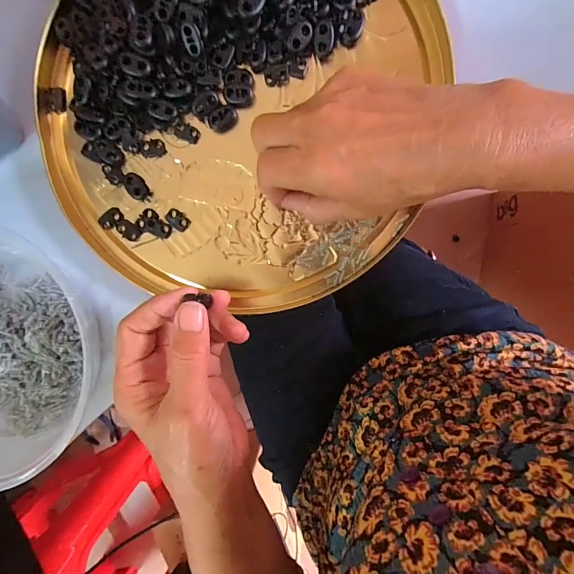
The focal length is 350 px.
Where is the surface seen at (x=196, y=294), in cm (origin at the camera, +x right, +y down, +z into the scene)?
(-5.5, 0.5, 21.4)

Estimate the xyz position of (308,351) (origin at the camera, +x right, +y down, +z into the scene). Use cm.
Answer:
(2.6, 7.6, 41.9)

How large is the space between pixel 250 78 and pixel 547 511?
315mm

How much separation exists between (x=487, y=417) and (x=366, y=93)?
0.235 meters

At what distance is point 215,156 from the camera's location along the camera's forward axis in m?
0.270

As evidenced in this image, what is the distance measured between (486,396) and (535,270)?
58.0cm

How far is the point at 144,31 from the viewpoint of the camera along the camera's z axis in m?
0.240

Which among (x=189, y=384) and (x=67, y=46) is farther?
(x=67, y=46)

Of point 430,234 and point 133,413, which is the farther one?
point 430,234

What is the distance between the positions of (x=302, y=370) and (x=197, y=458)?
0.230 meters

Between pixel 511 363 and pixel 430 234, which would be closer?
pixel 511 363

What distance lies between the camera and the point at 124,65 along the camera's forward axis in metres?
0.244

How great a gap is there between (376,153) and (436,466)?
7.77 inches

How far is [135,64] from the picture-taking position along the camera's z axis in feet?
0.800

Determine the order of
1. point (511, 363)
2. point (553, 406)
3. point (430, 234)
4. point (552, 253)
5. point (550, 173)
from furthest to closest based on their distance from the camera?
point (430, 234) > point (552, 253) > point (511, 363) > point (553, 406) > point (550, 173)

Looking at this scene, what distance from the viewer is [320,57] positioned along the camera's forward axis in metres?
0.256

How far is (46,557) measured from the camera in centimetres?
66.9

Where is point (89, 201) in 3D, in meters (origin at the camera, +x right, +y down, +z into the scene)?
(-0.157, -0.068, 0.280)

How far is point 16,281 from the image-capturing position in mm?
283

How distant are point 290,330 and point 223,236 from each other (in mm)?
182

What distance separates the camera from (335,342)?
1.359ft

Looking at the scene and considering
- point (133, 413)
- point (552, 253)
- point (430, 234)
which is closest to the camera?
point (133, 413)

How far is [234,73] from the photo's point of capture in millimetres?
258
